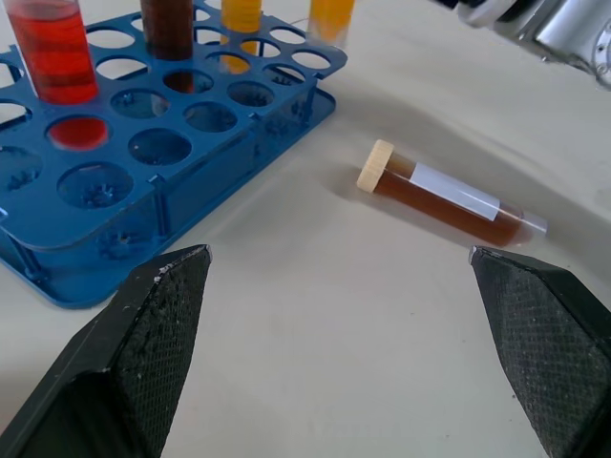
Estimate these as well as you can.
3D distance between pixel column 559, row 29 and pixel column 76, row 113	9.7 in
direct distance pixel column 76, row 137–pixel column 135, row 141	1.3 in
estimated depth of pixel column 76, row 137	7.3 in
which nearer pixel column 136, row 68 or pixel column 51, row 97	pixel column 51, row 97
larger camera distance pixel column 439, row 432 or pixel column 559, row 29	pixel column 559, row 29
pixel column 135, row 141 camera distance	7.2 in
